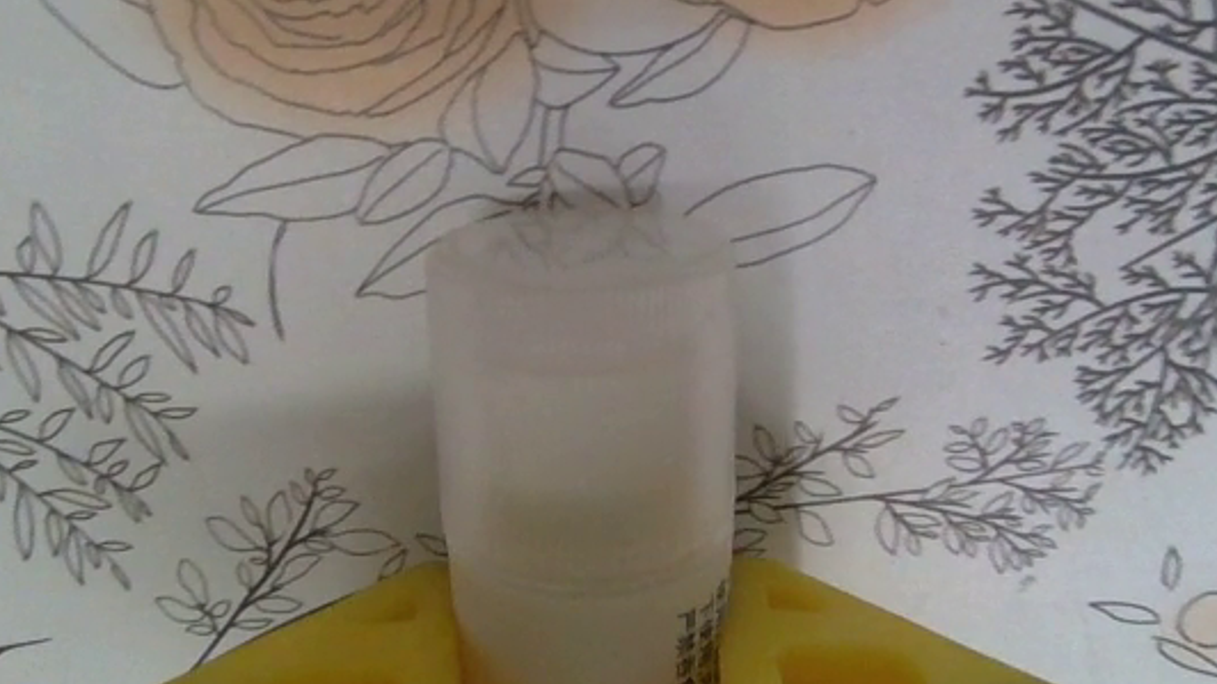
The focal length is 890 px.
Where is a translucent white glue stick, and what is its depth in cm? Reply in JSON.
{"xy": [575, 424], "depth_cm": 6.5}
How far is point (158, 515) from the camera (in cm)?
9.6
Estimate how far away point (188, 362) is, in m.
0.09
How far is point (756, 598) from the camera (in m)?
0.08
